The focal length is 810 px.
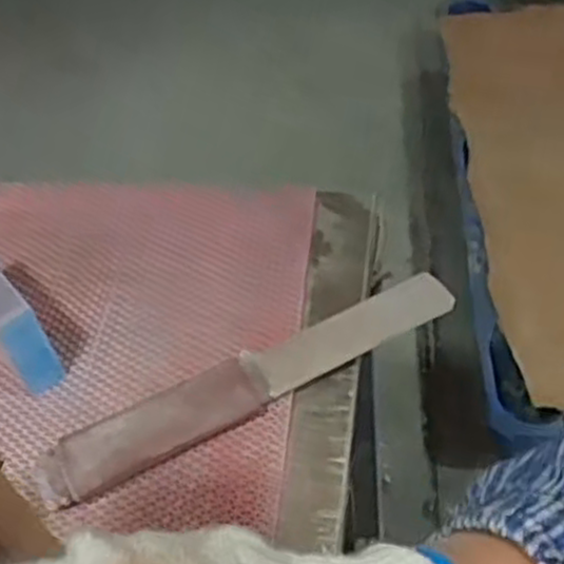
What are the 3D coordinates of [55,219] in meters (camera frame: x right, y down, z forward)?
(-0.176, -0.048, 0.634)

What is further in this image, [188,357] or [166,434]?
[188,357]

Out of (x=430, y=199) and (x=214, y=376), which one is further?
(x=430, y=199)

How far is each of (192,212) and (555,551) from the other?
0.447 meters

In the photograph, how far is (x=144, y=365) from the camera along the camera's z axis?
534 millimetres

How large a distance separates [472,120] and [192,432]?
1.172 meters

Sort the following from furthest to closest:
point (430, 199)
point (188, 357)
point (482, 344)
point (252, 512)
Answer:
point (430, 199)
point (482, 344)
point (188, 357)
point (252, 512)

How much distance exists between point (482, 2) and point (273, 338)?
150.2 cm

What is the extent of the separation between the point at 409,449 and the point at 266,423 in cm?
87.8

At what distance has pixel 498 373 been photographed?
132.1 centimetres

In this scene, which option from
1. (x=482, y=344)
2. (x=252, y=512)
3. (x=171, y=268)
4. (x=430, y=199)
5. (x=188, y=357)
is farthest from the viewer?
(x=430, y=199)

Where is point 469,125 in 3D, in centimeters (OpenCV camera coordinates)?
(35.4, -29.4, 152.5)

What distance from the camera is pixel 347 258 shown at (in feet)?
1.911

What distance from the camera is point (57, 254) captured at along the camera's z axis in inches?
23.98

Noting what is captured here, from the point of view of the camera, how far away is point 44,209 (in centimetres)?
64.3

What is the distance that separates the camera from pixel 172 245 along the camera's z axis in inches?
23.89

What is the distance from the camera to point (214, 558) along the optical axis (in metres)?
0.197

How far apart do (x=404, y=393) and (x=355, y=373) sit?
34.02 inches

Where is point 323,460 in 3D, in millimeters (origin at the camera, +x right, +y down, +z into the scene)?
(24, 105, 475)

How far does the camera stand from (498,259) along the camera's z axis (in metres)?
1.778

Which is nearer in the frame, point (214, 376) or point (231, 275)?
point (214, 376)

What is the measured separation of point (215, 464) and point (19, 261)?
23.2cm

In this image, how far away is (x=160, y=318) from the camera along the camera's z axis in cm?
55.9
